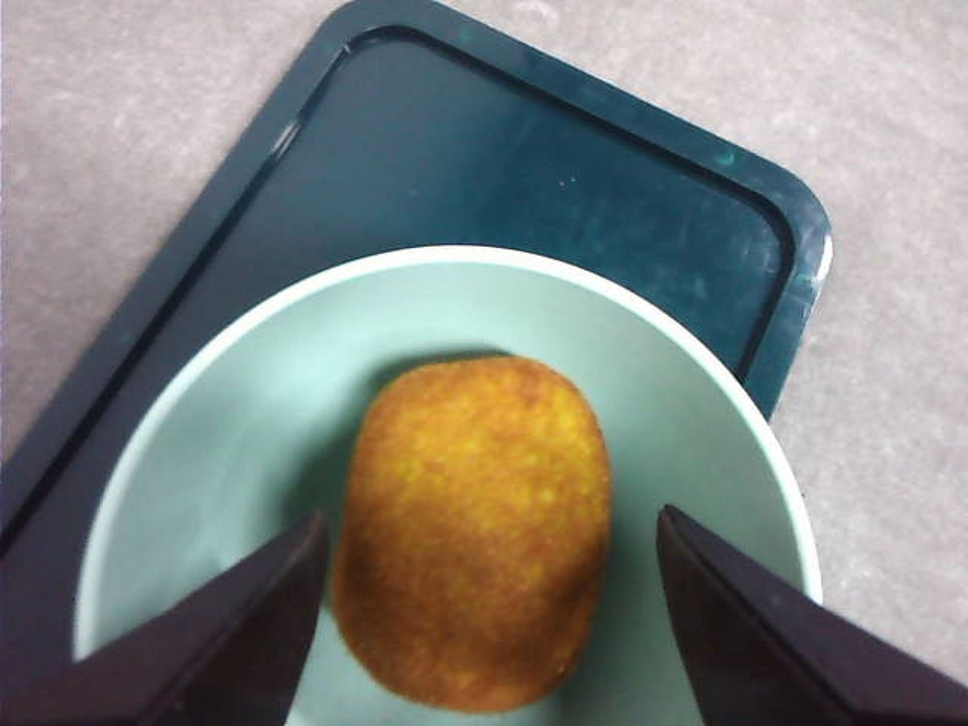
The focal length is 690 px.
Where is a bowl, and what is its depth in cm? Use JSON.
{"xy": [681, 410], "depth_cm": 13.5}
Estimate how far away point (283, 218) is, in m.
0.193
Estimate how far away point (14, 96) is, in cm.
20.2
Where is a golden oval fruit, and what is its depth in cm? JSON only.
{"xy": [472, 533], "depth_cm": 13.1}
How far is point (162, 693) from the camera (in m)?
0.073
